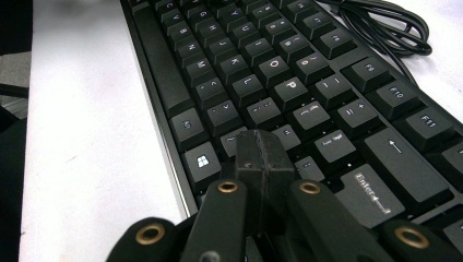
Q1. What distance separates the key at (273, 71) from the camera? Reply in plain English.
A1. From the lens, the key at (273, 71) is about 13.4 cm away.

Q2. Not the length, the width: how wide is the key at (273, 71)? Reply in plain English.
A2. In reality, the key at (273, 71) is 1.7 cm wide.

